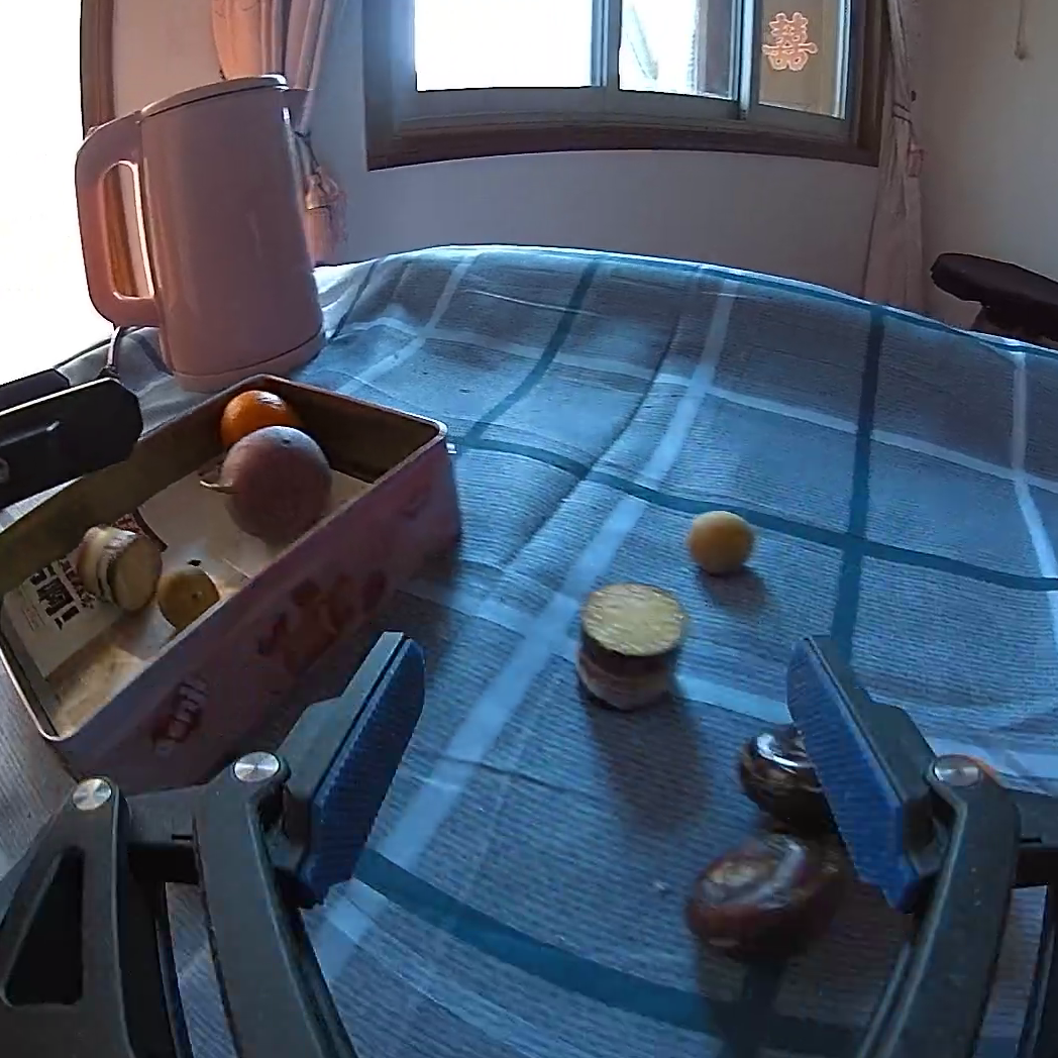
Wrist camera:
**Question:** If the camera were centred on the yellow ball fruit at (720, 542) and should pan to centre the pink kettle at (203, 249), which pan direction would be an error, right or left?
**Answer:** right

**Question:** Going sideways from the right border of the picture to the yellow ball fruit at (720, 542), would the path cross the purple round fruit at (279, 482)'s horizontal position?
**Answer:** no

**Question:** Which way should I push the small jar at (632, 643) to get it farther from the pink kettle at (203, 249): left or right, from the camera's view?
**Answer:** right

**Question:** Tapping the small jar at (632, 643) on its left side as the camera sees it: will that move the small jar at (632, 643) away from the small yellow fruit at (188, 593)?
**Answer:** yes

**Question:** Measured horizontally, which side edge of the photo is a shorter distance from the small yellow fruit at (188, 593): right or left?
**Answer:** left

